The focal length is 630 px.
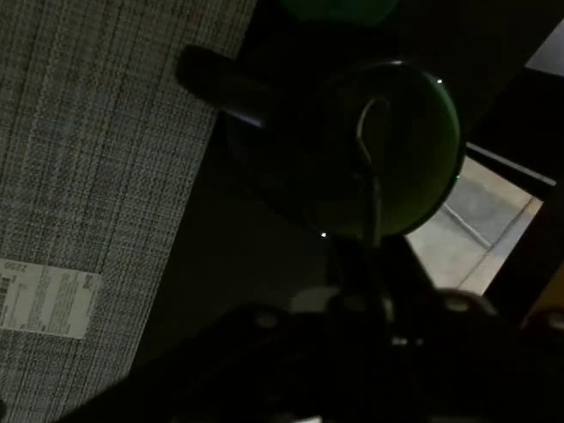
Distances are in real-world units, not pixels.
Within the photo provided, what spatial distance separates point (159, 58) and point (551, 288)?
40.1 cm

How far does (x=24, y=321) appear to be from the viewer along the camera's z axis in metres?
0.364

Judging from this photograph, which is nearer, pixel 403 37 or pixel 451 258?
pixel 403 37

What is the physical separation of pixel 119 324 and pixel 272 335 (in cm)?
29.3

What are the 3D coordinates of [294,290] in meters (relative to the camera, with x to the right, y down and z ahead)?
(0.008, 0.053, 0.424)

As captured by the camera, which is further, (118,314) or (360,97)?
(118,314)

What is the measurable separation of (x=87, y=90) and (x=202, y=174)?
0.265ft

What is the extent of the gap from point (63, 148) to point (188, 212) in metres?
0.082

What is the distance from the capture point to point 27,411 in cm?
38.7

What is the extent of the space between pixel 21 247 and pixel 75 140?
0.069m

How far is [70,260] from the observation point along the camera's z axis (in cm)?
36.0

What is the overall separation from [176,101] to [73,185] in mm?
74

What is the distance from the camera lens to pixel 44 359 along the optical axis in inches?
14.88

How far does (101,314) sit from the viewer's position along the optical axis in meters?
0.380

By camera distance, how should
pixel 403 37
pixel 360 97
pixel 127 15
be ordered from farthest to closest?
pixel 403 37 > pixel 127 15 > pixel 360 97

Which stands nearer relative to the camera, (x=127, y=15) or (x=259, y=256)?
(x=127, y=15)

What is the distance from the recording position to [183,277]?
0.391m

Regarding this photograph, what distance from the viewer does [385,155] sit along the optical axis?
28.8 centimetres

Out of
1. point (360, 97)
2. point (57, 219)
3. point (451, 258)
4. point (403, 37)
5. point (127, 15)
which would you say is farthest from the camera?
point (451, 258)

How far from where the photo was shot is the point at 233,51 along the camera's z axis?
34.8cm

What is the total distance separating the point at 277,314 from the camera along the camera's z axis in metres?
0.122

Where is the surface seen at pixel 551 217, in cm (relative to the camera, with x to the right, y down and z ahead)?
(24.5, 0.5, 58.8)

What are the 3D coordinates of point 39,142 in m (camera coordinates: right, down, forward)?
(-0.129, -0.037, 0.329)
